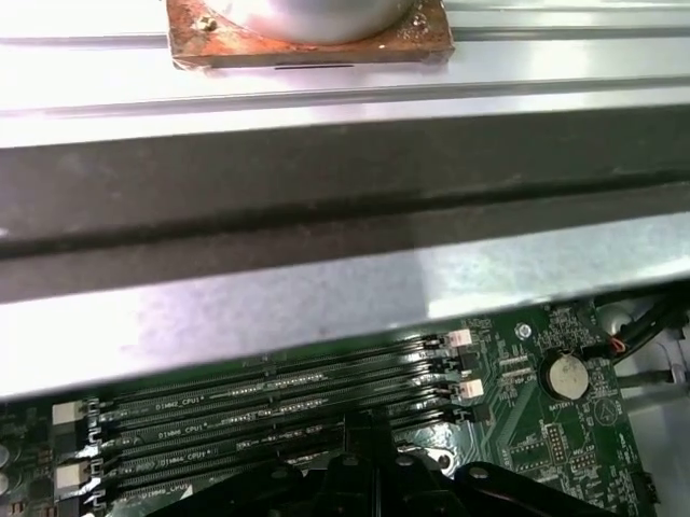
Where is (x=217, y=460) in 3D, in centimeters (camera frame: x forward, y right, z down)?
(16.3, -4.8, 7.6)

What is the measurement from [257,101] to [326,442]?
171 millimetres

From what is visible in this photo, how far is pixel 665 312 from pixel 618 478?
90mm

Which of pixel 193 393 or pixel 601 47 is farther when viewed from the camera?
pixel 601 47

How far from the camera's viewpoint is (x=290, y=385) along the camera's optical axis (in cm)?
17.4

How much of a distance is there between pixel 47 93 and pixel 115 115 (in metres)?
0.031

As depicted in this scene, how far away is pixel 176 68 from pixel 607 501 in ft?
0.960

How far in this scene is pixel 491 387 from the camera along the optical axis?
0.191 metres

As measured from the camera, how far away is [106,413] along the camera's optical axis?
156 mm

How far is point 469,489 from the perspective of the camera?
0.099 m

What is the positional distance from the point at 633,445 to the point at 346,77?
0.770 feet

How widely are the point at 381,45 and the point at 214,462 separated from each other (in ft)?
0.731

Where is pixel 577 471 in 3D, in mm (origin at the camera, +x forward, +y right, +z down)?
(190, 105, 94)

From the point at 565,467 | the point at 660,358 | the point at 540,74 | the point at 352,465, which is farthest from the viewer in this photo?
the point at 540,74

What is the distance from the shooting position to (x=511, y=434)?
0.617 ft

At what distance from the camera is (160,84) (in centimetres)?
21.5

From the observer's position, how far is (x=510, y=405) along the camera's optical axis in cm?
19.1

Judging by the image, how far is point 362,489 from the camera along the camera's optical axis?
9.4 cm

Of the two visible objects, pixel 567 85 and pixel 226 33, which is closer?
pixel 226 33

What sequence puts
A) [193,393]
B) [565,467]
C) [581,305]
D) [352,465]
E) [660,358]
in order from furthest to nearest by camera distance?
[660,358], [581,305], [565,467], [193,393], [352,465]

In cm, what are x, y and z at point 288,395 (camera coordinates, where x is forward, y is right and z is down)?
(17.3, -2.2, 5.4)

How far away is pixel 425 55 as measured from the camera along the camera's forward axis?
0.247 meters

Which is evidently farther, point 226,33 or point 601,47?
point 601,47
